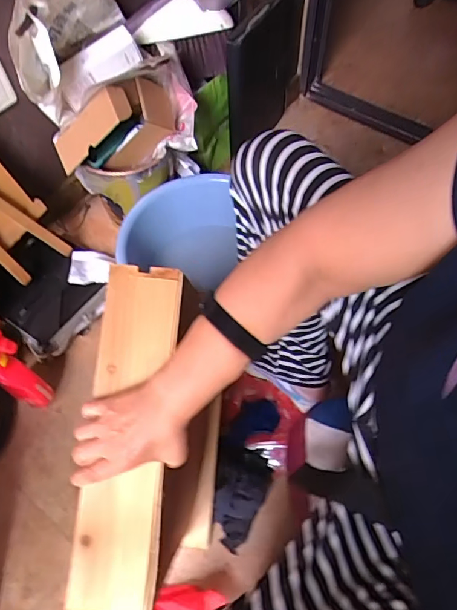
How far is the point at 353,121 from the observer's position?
1.294 meters

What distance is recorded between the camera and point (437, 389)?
10.84 inches

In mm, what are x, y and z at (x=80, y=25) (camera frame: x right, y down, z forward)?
(-293, -553, 897)

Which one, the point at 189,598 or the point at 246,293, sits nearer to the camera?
the point at 246,293

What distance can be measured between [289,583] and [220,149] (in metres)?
1.067

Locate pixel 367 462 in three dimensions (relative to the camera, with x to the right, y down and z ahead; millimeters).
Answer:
(130, 147, 427)

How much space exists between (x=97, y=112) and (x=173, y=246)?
13.74 inches

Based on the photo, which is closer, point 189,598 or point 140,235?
point 189,598

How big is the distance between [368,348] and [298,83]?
107.5cm

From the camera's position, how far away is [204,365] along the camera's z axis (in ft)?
1.424

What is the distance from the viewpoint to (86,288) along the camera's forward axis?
3.183ft

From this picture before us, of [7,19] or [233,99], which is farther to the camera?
[233,99]

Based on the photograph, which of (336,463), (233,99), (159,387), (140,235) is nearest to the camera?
(159,387)

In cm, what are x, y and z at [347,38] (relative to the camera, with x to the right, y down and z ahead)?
(35.7, -80.1, 137.0)

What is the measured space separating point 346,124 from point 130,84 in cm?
70.5

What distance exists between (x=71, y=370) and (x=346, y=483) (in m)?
0.670

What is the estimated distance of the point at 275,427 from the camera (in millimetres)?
839

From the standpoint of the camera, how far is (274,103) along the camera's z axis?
1.253 metres

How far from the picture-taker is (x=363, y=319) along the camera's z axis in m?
0.491

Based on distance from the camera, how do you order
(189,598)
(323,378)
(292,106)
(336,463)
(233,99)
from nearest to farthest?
(336,463) < (189,598) < (323,378) < (233,99) < (292,106)

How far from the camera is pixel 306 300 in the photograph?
409 millimetres

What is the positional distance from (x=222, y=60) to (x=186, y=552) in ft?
3.407

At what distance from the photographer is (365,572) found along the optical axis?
369 millimetres
